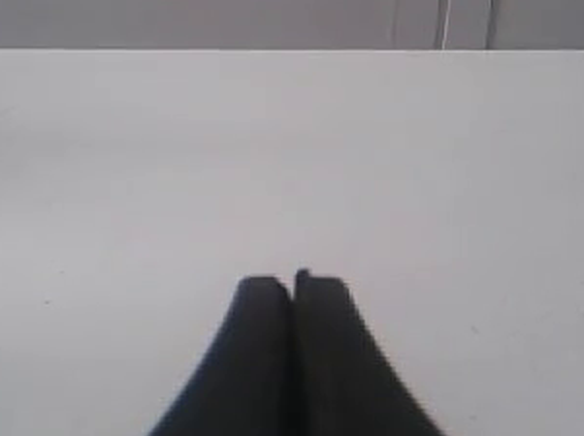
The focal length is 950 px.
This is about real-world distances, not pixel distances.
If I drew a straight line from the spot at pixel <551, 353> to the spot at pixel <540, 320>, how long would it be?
0.023 m.
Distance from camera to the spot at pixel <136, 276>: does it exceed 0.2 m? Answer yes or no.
Yes.
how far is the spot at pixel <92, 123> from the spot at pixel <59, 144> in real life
0.036 m.
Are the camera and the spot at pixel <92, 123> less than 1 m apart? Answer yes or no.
Yes.
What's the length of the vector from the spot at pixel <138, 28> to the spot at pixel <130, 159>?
0.569 m.
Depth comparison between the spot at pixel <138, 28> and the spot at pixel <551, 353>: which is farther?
The spot at pixel <138, 28>.
